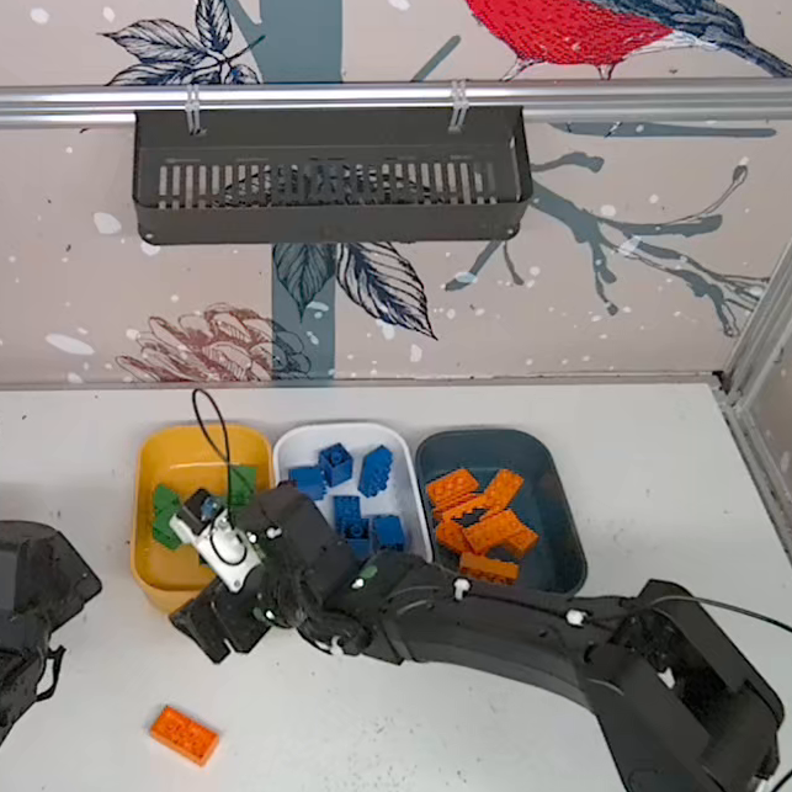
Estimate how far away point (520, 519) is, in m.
1.05
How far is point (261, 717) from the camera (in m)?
0.93
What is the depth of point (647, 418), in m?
1.21
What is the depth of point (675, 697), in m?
0.56
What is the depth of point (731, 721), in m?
0.53
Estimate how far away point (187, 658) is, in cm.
97.1
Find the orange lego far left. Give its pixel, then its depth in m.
(176, 731), 0.907 m
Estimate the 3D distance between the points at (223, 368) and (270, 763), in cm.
57.0
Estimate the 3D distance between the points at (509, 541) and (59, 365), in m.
0.65
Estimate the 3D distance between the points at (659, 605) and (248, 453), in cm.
62.3
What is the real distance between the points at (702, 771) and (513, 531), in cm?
53.1
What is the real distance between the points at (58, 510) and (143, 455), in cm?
12.7
